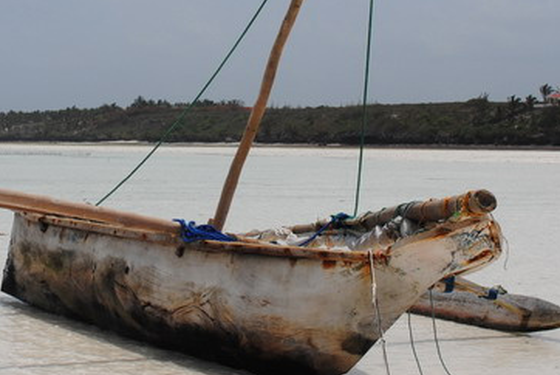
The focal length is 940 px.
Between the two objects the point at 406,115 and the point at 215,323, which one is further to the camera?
the point at 406,115

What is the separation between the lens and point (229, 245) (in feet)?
18.7

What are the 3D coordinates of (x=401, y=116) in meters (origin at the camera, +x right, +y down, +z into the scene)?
(6.06, -3.56, 48.13)

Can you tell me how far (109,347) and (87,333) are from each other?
0.50m

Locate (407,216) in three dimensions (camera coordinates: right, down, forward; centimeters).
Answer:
(79, 17, 604)

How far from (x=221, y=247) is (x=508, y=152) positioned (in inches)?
1198

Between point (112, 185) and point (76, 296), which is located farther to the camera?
point (112, 185)

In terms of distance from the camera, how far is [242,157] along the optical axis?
25.5 feet

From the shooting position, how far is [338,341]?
17.6 ft

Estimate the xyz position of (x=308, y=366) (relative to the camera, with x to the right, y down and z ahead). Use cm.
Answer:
(16, 103, 557)

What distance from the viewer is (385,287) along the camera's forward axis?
516 cm

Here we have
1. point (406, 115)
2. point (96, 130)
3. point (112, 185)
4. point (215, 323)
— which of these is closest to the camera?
point (215, 323)

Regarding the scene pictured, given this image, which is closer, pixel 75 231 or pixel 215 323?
pixel 215 323

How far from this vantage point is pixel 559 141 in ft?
127

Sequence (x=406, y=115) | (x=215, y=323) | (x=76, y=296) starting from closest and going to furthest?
(x=215, y=323), (x=76, y=296), (x=406, y=115)

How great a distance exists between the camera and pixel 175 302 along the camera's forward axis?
6.13 meters

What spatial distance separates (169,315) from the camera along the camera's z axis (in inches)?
244

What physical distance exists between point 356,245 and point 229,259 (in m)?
1.52

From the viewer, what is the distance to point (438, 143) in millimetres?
40555

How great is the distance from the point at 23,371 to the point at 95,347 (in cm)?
79

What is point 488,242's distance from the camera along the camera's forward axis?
5.09 m

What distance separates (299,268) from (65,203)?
5.94 ft

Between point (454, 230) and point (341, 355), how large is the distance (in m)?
1.01
